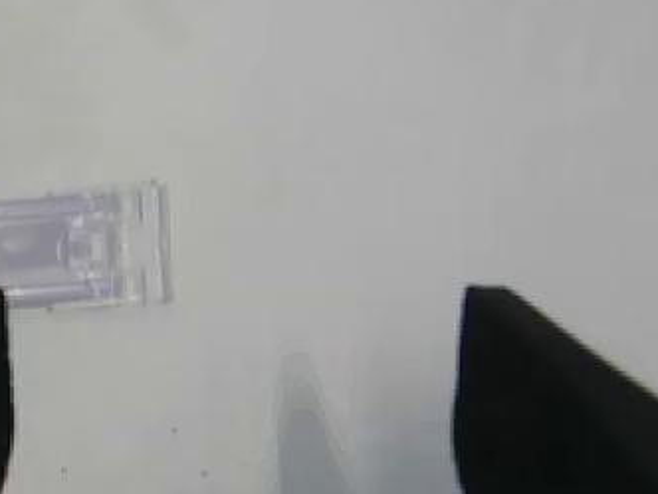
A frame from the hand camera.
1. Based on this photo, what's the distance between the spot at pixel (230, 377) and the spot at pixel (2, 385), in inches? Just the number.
7.2
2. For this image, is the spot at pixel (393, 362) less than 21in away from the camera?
Yes
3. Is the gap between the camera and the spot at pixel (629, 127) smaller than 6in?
No
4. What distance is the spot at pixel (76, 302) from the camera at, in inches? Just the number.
11.7
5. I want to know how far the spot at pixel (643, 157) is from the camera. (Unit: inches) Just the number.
12.9
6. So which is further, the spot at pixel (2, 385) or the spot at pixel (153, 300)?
spot at pixel (153, 300)
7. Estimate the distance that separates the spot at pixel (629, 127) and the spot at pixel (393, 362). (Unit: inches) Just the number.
4.4
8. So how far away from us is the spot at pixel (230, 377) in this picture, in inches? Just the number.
11.7
